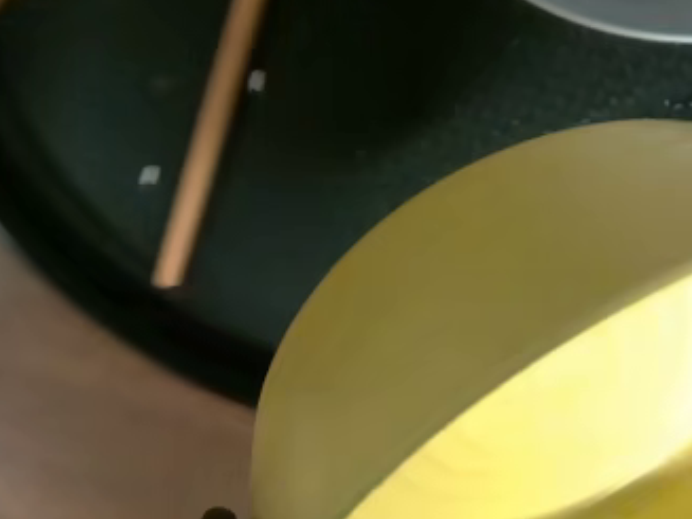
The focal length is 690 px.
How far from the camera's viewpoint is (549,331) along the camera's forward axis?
69 mm

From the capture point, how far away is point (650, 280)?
0.069 meters

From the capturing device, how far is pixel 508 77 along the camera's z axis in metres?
0.217

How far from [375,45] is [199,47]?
0.182ft

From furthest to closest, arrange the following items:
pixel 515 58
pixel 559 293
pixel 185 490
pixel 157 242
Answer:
pixel 185 490 → pixel 157 242 → pixel 515 58 → pixel 559 293

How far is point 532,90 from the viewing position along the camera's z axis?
21.7cm

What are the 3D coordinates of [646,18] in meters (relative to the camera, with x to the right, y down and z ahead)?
(0.083, -0.067, 0.209)

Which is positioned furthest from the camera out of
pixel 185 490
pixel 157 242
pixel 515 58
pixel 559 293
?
pixel 185 490

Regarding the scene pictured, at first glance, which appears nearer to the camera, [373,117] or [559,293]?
[559,293]

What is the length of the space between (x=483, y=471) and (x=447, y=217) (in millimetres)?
66

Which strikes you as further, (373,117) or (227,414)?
(227,414)

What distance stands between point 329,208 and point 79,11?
0.104 metres

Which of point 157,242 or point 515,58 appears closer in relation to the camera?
point 515,58

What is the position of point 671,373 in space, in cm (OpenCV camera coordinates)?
(6.2, 2.2, 14.2)

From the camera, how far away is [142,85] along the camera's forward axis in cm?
22.3

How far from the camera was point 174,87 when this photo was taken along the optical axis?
0.729 ft

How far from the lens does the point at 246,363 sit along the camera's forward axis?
0.245 metres

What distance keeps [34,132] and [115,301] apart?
0.065 meters

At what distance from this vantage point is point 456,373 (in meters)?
0.073

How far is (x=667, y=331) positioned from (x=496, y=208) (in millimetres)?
59

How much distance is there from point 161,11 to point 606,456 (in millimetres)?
177

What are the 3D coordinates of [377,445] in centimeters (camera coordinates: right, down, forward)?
(0.3, 2.0, 7.3)

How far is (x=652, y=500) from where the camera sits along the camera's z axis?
155mm
